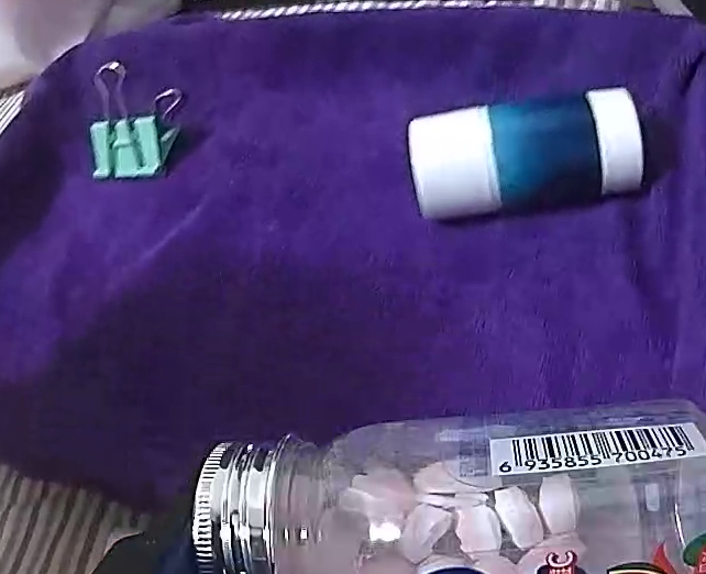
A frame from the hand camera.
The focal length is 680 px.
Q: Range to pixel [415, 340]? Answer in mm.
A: 215mm
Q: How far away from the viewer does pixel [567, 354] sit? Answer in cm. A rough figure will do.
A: 19cm
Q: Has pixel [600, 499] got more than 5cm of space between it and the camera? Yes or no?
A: yes
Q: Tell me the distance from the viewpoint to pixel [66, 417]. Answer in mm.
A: 239mm
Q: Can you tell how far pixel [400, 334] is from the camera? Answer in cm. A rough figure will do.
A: 22cm
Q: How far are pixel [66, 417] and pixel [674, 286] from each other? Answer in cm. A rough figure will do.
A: 22cm
